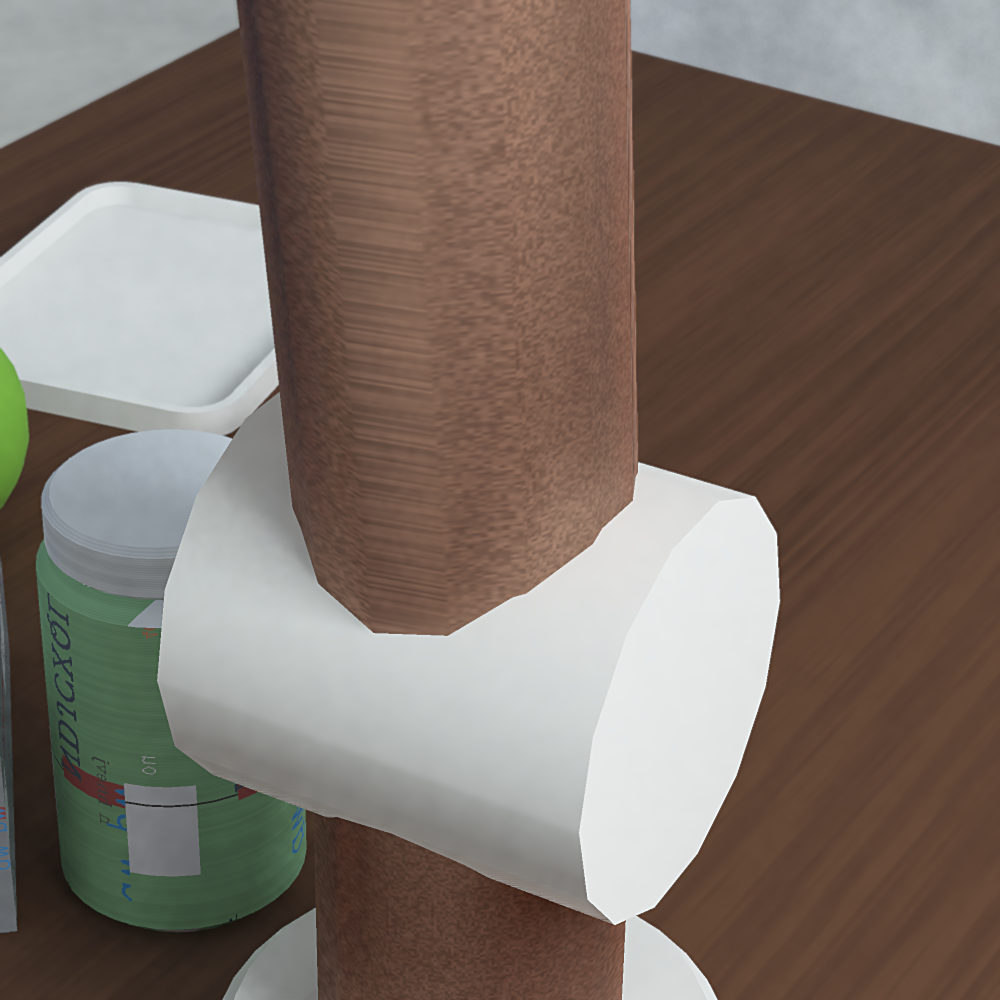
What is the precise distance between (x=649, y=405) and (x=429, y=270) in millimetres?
478

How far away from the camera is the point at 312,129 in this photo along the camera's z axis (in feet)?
1.603

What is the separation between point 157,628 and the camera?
67.4cm

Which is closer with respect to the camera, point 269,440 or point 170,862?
point 269,440

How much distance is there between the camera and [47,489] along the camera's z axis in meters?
0.690

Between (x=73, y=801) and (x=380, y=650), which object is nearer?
(x=380, y=650)

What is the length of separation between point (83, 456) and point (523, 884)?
0.192m

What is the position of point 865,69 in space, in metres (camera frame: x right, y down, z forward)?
(0.173, -0.204, 1.331)

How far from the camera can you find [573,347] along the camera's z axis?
517mm

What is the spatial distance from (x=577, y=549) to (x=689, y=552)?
0.075 ft

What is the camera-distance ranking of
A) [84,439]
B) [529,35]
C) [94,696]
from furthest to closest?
1. [84,439]
2. [94,696]
3. [529,35]

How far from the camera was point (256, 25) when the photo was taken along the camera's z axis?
48.8 centimetres

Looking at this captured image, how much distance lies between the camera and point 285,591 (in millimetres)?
563

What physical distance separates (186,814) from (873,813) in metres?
0.196

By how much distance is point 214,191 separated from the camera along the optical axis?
3.648 feet

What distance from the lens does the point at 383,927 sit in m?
0.598

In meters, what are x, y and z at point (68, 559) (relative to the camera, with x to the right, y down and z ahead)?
(-0.104, 0.014, 0.677)
